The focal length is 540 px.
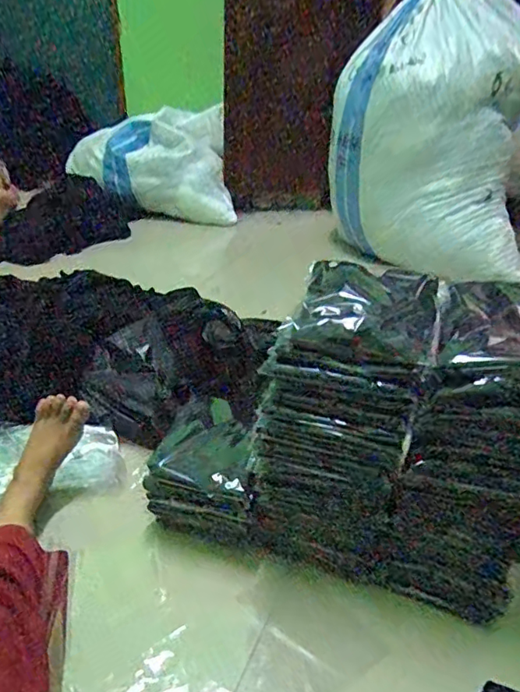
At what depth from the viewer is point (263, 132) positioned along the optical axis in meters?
2.349

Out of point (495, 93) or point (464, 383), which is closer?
point (464, 383)

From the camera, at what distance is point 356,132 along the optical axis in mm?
1833

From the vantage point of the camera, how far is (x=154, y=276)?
2.406 meters

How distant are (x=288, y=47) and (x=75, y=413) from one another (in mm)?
2099

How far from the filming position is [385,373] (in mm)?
579

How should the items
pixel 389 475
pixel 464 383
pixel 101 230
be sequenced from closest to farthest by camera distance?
1. pixel 464 383
2. pixel 389 475
3. pixel 101 230

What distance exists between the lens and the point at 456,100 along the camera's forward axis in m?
1.597

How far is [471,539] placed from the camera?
0.640m

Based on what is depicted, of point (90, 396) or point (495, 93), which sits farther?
point (495, 93)

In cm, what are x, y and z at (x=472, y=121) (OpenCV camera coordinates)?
(57.3, -59.5, 160.6)

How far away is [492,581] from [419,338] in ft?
1.059

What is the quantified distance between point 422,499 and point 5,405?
79.6cm

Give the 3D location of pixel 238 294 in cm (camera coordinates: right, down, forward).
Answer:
(-10.2, -21.0, 243.0)

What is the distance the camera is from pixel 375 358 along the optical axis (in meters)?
0.570

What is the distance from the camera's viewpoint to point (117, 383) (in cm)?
99.0

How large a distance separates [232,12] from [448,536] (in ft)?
7.227

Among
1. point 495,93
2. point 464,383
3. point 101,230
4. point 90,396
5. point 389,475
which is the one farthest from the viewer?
point 101,230

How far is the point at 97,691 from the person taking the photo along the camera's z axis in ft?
1.892

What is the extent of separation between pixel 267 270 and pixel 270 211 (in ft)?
0.788

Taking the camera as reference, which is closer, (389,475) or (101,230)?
(389,475)

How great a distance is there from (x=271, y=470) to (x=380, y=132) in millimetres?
1347

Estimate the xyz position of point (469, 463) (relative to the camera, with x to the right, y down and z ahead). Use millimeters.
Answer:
(231, 133, 598)
